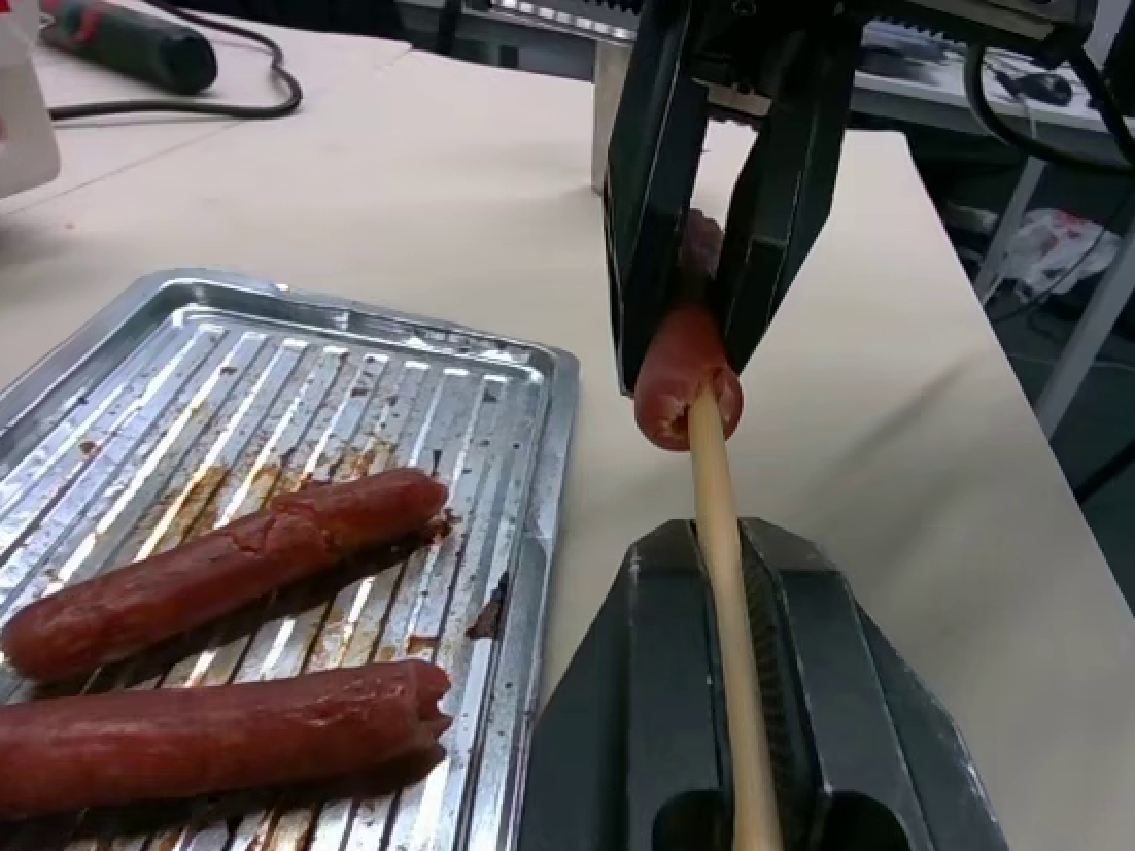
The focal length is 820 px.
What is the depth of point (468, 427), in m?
0.238
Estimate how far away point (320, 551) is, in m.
0.180
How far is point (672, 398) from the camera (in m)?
0.124
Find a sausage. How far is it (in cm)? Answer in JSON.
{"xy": [101, 619], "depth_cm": 15.5}
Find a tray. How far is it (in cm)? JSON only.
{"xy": [215, 392], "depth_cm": 23.2}
